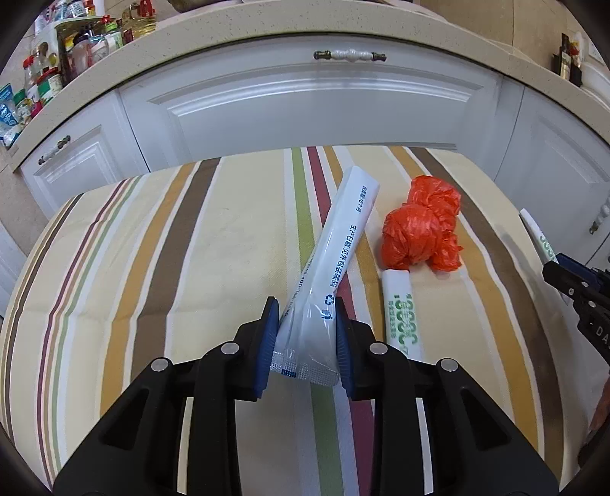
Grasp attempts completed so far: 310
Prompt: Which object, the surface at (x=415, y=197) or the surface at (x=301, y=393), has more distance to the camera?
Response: The surface at (x=415, y=197).

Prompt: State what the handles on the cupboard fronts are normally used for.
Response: They are normally used for pulling the cupboards or drawers open.

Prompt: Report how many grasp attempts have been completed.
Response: So far, 310 grasp attempts have been completed.

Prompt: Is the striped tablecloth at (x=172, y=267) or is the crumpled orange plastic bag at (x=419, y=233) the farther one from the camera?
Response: The striped tablecloth.

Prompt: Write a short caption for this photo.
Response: A black gripper reaches around a white plastic packet on a striped tablecloth.

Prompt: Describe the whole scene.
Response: A table covered with a striped cloth stands in front of white cabinets with a curved, speckled worktop. On the cloth are a long white packet with blue print, a white item with green lettering and a crumpled orange-red plastic bag. Black gripper fingers come in from the bottom around the packet, jars and bottles sit at the upper left, and another dark gripper is partly visible at the right.

